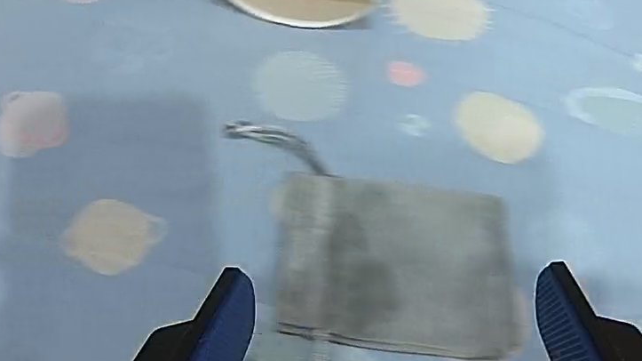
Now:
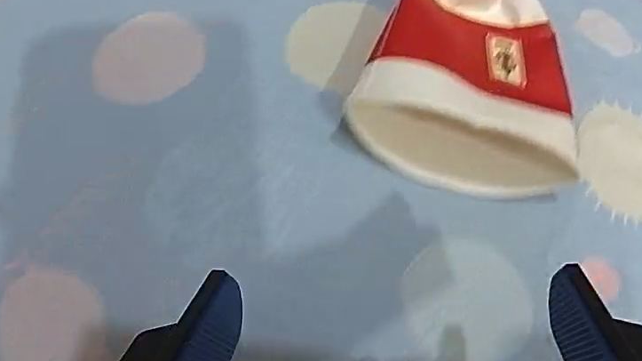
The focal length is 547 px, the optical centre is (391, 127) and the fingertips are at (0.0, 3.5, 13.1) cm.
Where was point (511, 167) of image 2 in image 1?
[330, 7]
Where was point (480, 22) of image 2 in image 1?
out of view
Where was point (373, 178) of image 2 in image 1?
[236, 22]
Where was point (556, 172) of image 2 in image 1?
[354, 0]
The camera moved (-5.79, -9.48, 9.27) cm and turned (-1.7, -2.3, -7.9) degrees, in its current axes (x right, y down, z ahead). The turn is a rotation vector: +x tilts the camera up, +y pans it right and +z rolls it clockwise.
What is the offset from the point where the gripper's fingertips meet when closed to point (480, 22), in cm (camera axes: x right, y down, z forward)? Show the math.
In image 1: out of view, so can't triangulate
Depth by eye ~ 21.8 cm
Right of the camera = (x - centre x) * depth / focal length = (480 - 391) * 21.8 / 547 = 3.5 cm
Down from the camera = (y - centre y) * depth / focal length = (22 - 127) * 21.8 / 547 = -4.2 cm
Offset = (right, down, depth) - fingertips = (3.5, -4.2, 21.8) - (0.0, 3.5, 13.1) = (3.5, -7.7, 8.7) cm
Would closing now pinch that exact spot? no
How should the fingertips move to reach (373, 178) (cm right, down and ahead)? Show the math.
In image 1: (236, 22)
Lens distortion: small
With the camera's turn undone = (236, 22) rotated by (1.7, 2.3, 7.9) degrees = (275, -13)
Disparity in y = -13 - 178 = -191 px
Pixels from centre = -13 - 127 = -140 px
Depth = (focal length * move down - pixels from centre * move ahead) / disparity = (547 * (-9.48) - (-140) * 9.27) / (-191) = (-5185.56 - (-1297.8)) / (-191) = -3887.76 / (-191) = 20.4 cm
Right of the camera = (x - centre x) * depth / focal length = (373 - 391) * 20.4 / 547 = -0.7 cm
Down from the camera = (y - centre y) * depth / focal length = (178 - 127) * 20.4 / 547 = 1.9 cm
Offset = (right, down, depth) - fingertips = (-0.7, 1.9, 20.4) - (0.0, 3.5, 13.1) = (-0.7, -1.6, 7.3) cm
Would closing now pinch that exact spot? no
